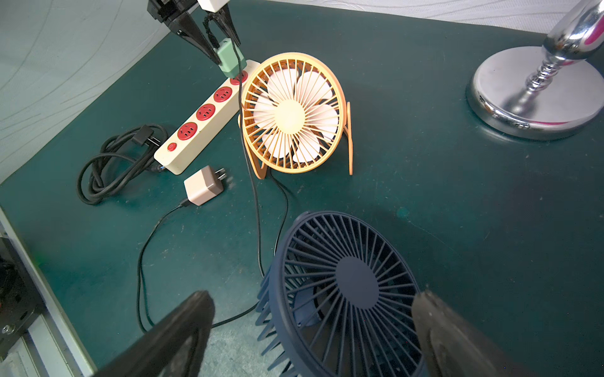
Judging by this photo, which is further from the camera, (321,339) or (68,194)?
(68,194)

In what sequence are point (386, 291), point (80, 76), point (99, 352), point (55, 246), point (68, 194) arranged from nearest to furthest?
point (386, 291) < point (99, 352) < point (55, 246) < point (68, 194) < point (80, 76)

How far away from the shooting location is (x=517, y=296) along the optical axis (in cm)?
21.5

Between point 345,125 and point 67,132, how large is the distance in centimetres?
65.7

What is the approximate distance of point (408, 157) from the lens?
308 millimetres

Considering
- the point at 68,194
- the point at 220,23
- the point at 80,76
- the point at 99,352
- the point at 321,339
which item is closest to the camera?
the point at 321,339

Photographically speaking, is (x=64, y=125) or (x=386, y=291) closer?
(x=386, y=291)

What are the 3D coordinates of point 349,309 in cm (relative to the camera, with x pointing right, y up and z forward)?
(3.0, -8.1, 14.7)

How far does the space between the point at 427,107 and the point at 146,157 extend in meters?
0.49

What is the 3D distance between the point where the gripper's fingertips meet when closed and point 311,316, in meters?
0.05

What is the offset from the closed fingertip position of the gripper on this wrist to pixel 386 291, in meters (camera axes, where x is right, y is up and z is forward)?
(0.064, -0.030, 0.076)

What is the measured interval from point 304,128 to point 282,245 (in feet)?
0.51

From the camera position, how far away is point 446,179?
283 millimetres

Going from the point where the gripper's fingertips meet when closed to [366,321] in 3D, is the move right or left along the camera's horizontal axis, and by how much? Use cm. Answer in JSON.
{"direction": "right", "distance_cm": 4.1}

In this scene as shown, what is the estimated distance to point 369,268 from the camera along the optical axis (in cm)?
17.7

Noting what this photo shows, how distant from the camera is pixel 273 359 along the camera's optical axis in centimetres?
22.8

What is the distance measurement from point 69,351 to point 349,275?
37.9cm

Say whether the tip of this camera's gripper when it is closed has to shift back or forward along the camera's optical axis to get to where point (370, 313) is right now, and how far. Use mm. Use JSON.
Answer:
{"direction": "forward", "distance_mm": 56}

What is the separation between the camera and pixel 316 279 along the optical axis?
15.9 cm

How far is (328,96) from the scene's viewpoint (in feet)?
0.84

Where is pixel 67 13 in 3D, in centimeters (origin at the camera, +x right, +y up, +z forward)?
(-54.9, 36.5, 48.5)

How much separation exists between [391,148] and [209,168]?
0.28 m

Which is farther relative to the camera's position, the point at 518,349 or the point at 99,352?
the point at 99,352

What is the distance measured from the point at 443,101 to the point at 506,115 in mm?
84

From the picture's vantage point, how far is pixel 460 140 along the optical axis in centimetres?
30.5

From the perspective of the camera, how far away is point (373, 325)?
0.482 feet

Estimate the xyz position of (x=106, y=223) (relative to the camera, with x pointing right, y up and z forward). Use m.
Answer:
(-0.336, -0.062, 0.354)
